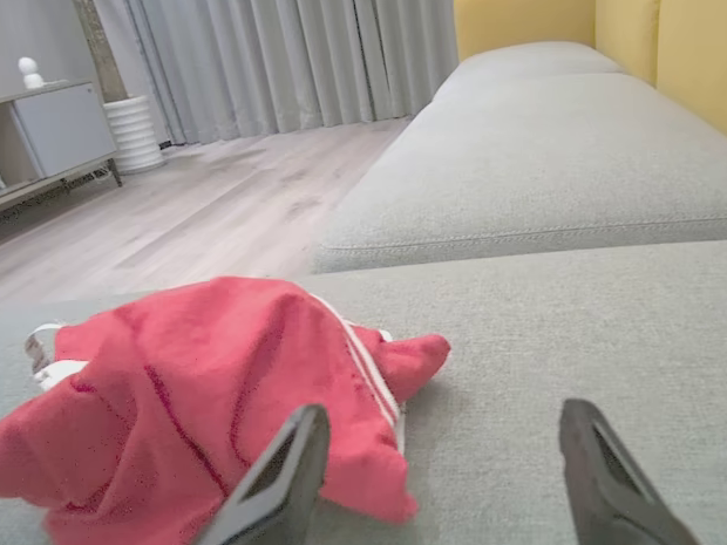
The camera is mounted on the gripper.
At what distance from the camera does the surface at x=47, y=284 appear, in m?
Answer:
Around 1.877 meters.
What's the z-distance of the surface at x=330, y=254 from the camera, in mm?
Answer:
Around 672 millimeters.
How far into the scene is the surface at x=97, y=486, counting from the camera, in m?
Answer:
Around 0.183 meters.
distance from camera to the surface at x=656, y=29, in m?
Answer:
Around 1.440 meters.
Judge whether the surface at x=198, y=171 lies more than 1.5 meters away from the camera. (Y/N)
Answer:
Y.
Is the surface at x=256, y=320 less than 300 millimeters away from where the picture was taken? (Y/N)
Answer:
Y.
